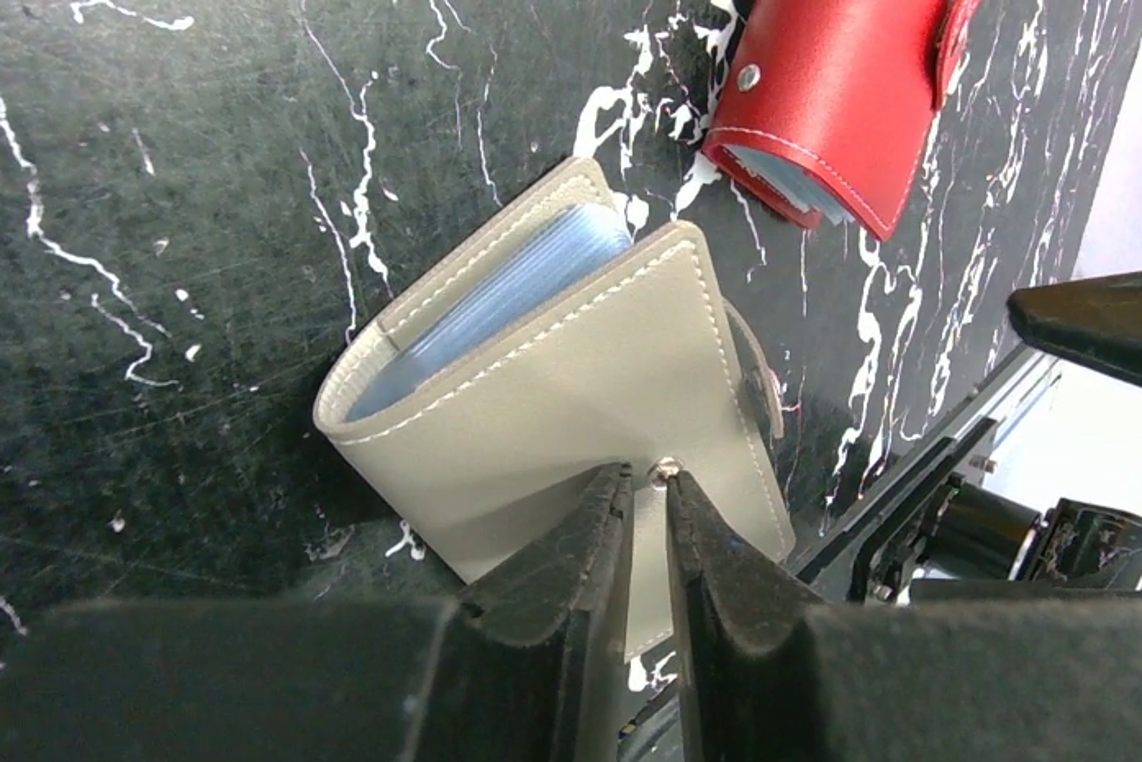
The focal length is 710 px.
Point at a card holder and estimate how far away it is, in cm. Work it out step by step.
Position in the image: (600, 384)
Edges: (440, 554), (728, 311)
Apparent size = sqrt((728 - 440)^2 + (554 - 311)^2) = 377 px
Real size: about 7.1 cm
Depth = focal length * real size / apparent size = 710 * 7.1 / 377 = 13.4 cm
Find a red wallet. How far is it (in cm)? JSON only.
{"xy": [846, 64], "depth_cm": 16.5}
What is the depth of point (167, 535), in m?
0.116
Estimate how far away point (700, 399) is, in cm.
14.1
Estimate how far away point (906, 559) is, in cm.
44.8
